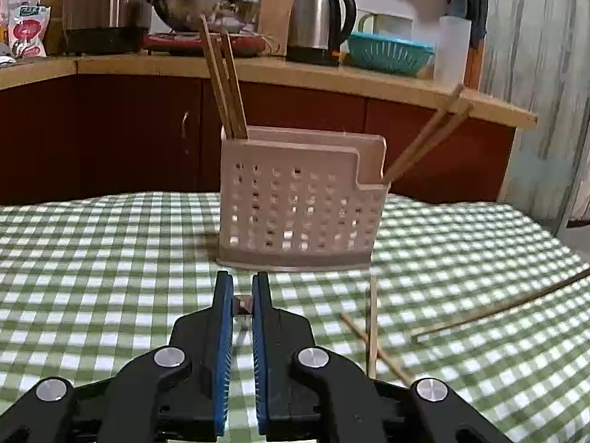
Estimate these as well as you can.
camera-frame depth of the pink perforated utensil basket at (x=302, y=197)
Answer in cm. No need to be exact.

About 38 centimeters

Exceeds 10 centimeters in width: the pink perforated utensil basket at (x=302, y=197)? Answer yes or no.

Yes

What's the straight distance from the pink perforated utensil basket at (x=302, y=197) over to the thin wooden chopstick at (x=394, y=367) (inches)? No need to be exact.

About 7 inches

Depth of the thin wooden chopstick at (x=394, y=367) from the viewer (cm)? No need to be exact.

About 28 centimeters

